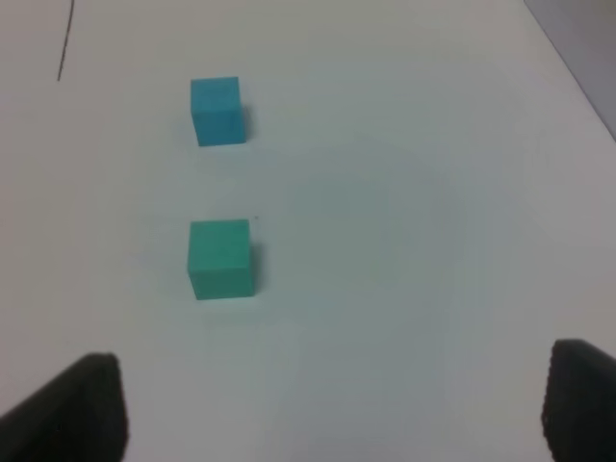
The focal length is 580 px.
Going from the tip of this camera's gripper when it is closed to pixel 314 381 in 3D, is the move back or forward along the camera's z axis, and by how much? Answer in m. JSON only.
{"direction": "forward", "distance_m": 0.255}

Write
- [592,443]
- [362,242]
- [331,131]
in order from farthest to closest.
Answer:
[331,131]
[362,242]
[592,443]

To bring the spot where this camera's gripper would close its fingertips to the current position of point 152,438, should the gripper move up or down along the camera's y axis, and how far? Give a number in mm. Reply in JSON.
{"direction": "down", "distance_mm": 93}

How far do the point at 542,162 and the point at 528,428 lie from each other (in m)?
0.240

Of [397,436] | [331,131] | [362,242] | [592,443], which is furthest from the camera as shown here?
[331,131]

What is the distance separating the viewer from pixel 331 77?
57.3 centimetres

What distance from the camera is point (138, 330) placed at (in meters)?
0.396

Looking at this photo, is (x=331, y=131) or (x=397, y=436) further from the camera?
(x=331, y=131)

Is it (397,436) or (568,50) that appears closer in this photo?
(397,436)

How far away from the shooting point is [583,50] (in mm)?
563

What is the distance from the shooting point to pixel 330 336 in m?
0.396

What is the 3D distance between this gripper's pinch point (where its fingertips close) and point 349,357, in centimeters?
27.2

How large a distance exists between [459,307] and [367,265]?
7.2cm

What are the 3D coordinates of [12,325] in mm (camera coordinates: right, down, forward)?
(-199, 63, 397)

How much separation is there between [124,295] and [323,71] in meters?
0.299

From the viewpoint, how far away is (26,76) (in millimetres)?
564

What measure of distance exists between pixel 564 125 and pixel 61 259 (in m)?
0.440

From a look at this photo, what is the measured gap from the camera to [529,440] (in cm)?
35.4

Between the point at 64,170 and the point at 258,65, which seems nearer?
the point at 64,170

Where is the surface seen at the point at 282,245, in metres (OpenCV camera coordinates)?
(-0.021, 0.011, 0.443)

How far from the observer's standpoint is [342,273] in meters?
0.428

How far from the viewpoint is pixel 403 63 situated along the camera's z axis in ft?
1.935

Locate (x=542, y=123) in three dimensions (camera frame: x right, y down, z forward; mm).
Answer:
(210, -98, 536)

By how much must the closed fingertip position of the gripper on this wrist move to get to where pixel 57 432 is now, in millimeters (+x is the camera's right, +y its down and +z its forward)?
(-42, 2, -28)

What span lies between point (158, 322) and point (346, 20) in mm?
399

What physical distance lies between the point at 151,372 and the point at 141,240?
0.361 feet

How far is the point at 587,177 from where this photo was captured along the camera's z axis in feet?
1.620
